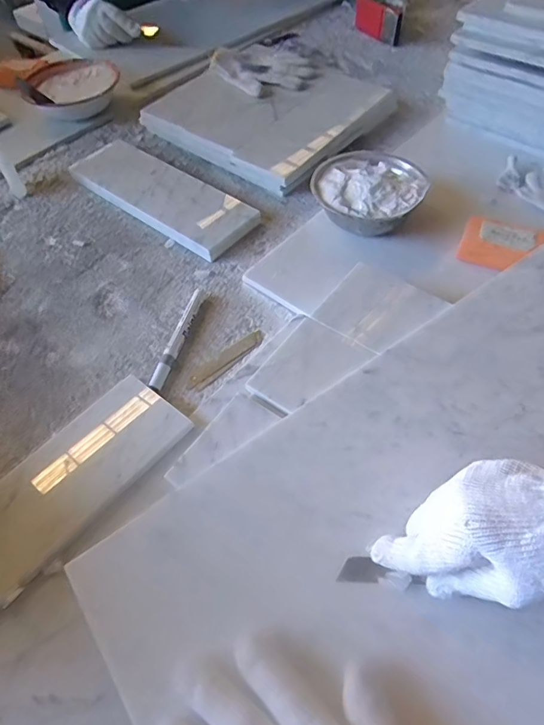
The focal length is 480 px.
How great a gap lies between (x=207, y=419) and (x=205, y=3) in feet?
3.48

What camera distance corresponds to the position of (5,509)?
434 millimetres

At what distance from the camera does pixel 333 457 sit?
39.1cm

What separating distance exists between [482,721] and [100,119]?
36.45 inches

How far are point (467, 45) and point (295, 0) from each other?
64.0 centimetres

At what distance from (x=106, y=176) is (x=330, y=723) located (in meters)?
0.70

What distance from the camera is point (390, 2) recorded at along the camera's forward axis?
100.0 cm

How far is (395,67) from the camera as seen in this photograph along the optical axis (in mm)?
932

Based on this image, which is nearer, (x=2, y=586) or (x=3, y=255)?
(x=2, y=586)

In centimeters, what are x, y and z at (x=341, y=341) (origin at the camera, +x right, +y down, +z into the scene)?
(6.8, -2.1, 47.3)

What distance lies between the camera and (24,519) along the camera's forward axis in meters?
0.43

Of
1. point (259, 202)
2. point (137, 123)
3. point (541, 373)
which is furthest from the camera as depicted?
point (137, 123)

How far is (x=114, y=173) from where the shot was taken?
702 mm

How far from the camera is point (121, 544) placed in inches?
13.89

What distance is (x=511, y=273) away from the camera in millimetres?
504

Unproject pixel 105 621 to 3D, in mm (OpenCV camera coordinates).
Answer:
(-114, 177, 326)

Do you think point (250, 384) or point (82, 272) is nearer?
point (250, 384)

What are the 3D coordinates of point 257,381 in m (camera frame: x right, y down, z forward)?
(-0.013, 0.018, 0.453)

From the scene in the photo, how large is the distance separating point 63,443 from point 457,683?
0.38 m

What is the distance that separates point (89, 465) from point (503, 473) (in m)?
0.35

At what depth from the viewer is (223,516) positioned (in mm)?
368

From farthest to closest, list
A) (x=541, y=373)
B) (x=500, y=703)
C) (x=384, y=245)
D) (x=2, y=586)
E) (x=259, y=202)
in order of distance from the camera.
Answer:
(x=259, y=202) > (x=384, y=245) > (x=541, y=373) > (x=2, y=586) > (x=500, y=703)
